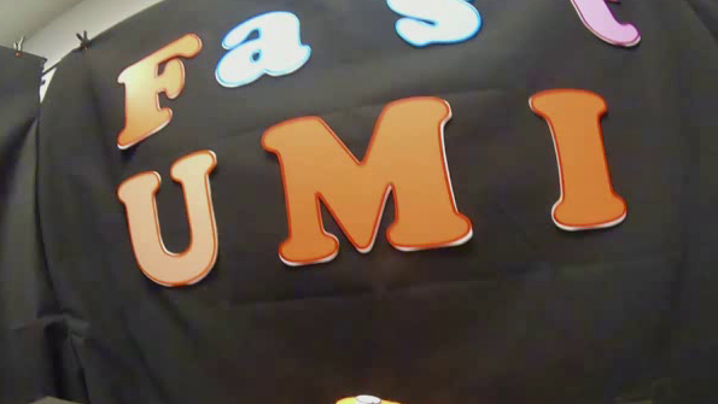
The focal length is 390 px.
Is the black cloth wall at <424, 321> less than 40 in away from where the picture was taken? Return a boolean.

true

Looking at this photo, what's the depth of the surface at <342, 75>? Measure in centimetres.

~79.3 cm

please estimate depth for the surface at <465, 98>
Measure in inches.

~28.9 in

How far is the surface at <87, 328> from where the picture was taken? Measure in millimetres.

~800 mm

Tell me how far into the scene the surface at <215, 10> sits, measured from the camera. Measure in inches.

~35.4 in

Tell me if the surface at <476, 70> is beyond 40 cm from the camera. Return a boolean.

true

